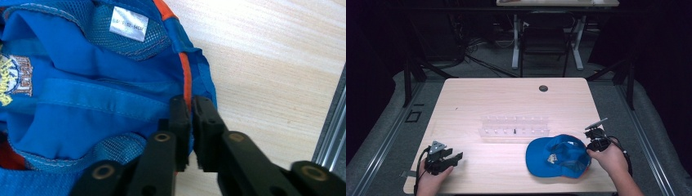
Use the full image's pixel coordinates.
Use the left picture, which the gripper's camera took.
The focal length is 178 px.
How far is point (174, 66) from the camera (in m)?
0.116
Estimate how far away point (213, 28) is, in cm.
13.4
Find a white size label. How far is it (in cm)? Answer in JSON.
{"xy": [128, 23], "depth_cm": 11.4}
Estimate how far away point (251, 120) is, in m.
0.142
